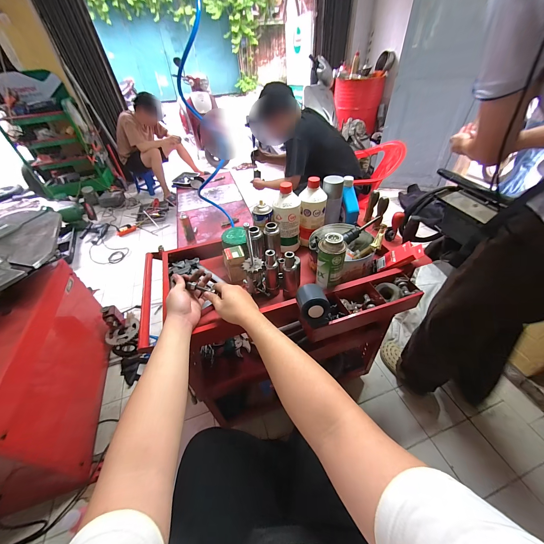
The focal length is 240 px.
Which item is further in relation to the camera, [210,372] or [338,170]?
[338,170]

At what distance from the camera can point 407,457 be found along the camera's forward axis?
0.870 ft

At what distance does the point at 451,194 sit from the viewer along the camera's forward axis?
4.056ft

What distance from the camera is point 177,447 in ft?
1.170

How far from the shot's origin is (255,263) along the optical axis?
2.038 ft

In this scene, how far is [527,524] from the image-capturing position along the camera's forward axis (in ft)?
2.547

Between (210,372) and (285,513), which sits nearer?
(285,513)

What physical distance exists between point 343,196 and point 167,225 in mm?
2115

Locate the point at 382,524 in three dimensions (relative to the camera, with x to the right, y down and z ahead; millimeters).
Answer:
(104, 237, 226)

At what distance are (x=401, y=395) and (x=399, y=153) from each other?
138.8 cm

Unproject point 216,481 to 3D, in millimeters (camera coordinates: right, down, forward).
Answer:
(-134, 503, 578)

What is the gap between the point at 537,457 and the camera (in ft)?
3.129

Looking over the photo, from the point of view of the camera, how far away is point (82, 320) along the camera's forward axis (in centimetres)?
131.3

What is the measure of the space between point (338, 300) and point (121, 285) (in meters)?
1.778

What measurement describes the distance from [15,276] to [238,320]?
0.787 m

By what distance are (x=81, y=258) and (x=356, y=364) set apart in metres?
2.449

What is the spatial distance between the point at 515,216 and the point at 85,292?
67.68 inches

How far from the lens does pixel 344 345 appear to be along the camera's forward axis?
35.94 inches

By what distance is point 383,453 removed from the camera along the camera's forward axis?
26.9cm

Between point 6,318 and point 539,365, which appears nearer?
point 6,318

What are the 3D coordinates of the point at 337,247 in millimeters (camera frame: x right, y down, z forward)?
(154, -58, 561)

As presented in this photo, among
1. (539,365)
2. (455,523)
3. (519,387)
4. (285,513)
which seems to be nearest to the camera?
(455,523)

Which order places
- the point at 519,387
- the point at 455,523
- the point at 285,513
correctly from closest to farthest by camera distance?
the point at 455,523, the point at 285,513, the point at 519,387
